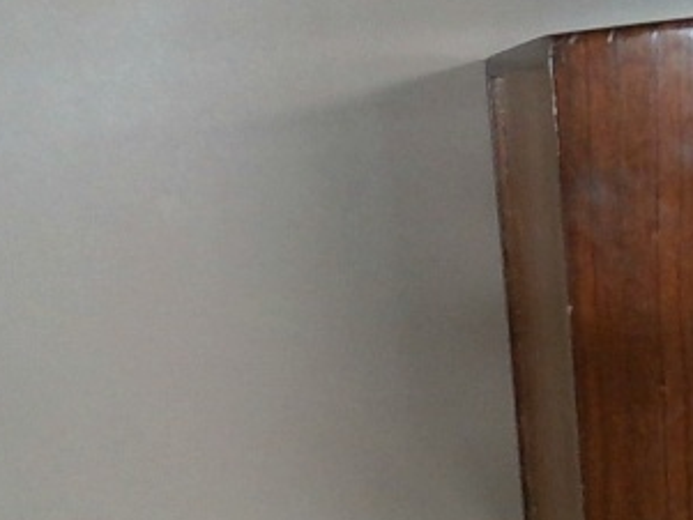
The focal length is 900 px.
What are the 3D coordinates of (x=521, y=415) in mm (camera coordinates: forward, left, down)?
(576, -111, 99)

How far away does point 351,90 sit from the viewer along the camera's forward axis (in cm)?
57.4

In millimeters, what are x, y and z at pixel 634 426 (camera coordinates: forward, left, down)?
(387, -123, 71)

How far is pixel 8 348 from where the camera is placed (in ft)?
2.007

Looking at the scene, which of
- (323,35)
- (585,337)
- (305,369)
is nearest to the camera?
(585,337)

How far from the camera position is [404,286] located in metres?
0.594

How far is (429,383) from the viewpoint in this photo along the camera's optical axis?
1.986 feet

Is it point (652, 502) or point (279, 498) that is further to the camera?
point (279, 498)

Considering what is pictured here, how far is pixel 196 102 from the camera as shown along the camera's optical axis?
1.898 ft

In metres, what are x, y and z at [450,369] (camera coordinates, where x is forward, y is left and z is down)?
(0.603, -0.069, 0.073)

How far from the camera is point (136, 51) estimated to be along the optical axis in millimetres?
574

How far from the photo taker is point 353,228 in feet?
1.933

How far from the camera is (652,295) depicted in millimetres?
377

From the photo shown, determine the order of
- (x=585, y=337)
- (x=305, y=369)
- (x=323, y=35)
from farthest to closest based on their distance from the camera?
(x=305, y=369)
(x=323, y=35)
(x=585, y=337)

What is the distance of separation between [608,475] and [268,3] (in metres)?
0.351

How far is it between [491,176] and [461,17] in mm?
102

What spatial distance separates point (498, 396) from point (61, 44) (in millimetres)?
372

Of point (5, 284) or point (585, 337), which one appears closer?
point (585, 337)

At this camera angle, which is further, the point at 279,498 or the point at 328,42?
the point at 279,498

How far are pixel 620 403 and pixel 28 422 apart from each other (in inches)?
16.42

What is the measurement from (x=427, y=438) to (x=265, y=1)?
309 mm

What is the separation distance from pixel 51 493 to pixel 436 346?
0.960 feet

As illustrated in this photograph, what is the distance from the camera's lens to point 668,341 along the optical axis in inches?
14.95
